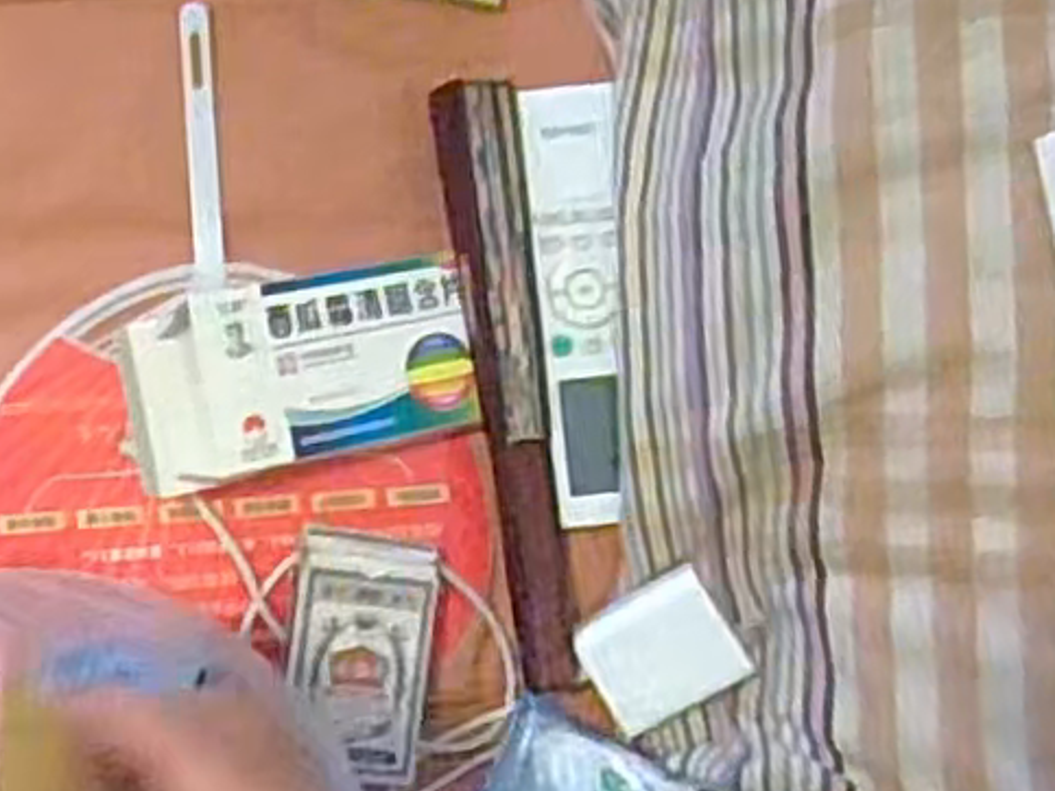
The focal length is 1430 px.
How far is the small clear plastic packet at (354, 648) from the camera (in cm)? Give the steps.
Edges: (412, 544), (379, 790)
Actual size ≈ 11.0 cm
Apparent size = √((412 − 379)² + (790 − 544)²) = 248 px
Distance = focal length × actual size / apparent size = 1430 × 11.0 / 248 = 63.4 cm
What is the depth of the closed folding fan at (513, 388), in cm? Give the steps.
Edges: (470, 80), (541, 692)
Actual size ≈ 27.0 cm
Apparent size = √((541 − 470)² + (692 − 80)²) = 616 px
Distance = focal length × actual size / apparent size = 1430 × 27.0 / 616 = 62.7 cm
